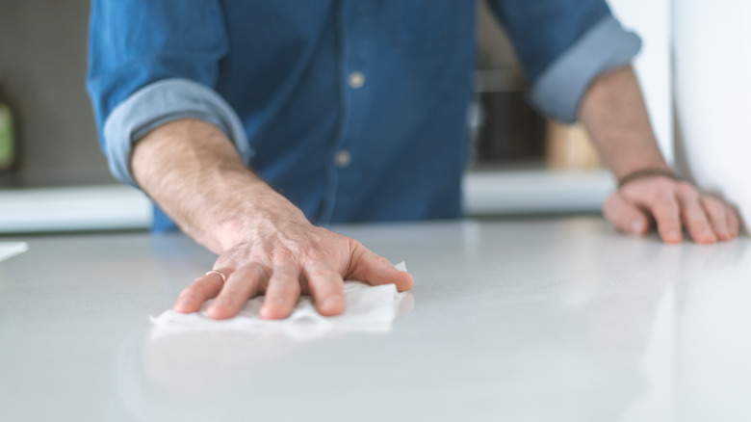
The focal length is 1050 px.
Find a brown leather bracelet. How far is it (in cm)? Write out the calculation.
Pixel: (646, 174)
Endpoints: (618, 180), (672, 171)
Size in pixels = √((672 - 618)² + (180 - 171)²) = 55 px
Real size ≈ 6.2 cm
Distance from the camera = focal length · real size / size in pixels = 1050 · 6.2 / 55 = 118.4 cm
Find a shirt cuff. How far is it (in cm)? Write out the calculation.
Pixel: (163, 113)
Endpoints: (103, 132), (230, 107)
Size in pixels = √((230 - 103)² + (132 - 107)²) = 129 px
Real size ≈ 13.1 cm
Distance from the camera = focal length · real size / size in pixels = 1050 · 13.1 / 129 = 106.6 cm
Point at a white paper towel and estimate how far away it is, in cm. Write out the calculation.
Pixel: (301, 318)
Endpoints: (153, 329), (398, 306)
Size in pixels = √((398 - 153)² + (329 - 306)²) = 246 px
Real size ≈ 17.7 cm
Distance from the camera = focal length · real size / size in pixels = 1050 · 17.7 / 246 = 75.5 cm
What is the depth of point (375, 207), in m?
1.407
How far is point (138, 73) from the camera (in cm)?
108.6
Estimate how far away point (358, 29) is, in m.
1.294
